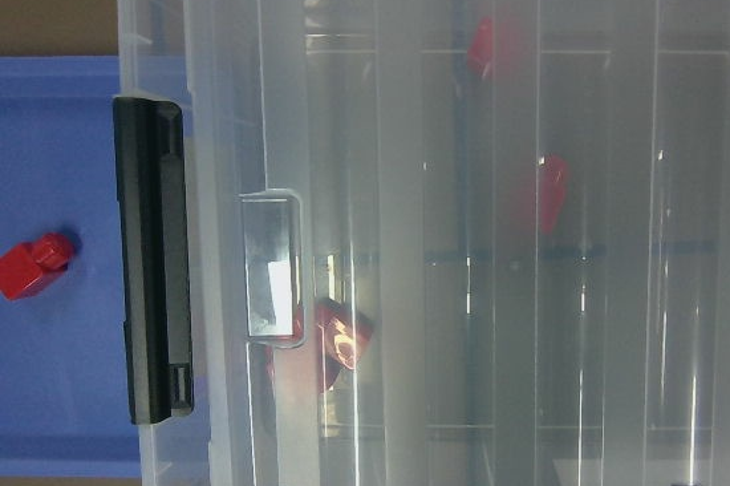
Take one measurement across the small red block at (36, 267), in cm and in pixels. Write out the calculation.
Actual size ≈ 3.8 cm
Edges: (20, 243), (48, 285)
Apparent size = √((48 - 20)² + (285 - 243)²) = 50 px
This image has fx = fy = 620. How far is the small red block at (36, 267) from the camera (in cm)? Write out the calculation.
Depth = focal length · actual size / apparent size = 620 · 3.8 / 50 = 47.1 cm
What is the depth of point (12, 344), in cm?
51.6
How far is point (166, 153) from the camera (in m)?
0.335
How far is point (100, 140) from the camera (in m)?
0.496
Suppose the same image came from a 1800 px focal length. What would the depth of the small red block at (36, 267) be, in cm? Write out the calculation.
Depth = focal length · actual size / apparent size = 1800 · 3.8 / 50 = 136.8 cm
